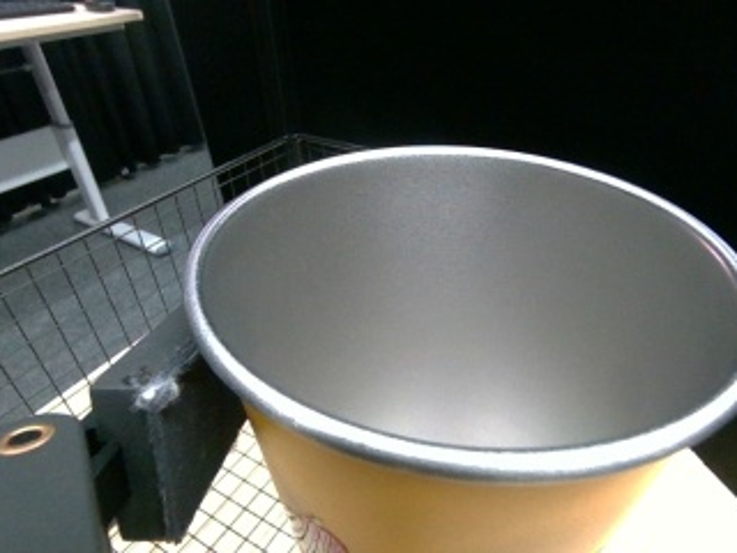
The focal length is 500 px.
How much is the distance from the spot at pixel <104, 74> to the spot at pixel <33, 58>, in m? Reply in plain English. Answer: The spot at pixel <33, 58> lies at a distance from the spot at pixel <104, 74> of about 0.530 m.
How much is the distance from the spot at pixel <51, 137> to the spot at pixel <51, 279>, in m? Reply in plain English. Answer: The spot at pixel <51, 279> lies at a distance from the spot at pixel <51, 137> of about 0.493 m.
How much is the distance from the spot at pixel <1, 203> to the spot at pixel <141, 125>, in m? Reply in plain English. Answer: The spot at pixel <141, 125> lies at a distance from the spot at pixel <1, 203> of about 0.633 m.
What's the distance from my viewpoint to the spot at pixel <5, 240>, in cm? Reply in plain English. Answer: The distance between the lens and the spot at pixel <5, 240> is 196.7 cm.
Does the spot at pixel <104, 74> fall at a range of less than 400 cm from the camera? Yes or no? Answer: yes
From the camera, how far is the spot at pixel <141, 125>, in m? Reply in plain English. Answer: Measured from the camera, the spot at pixel <141, 125> is 2.332 m away.
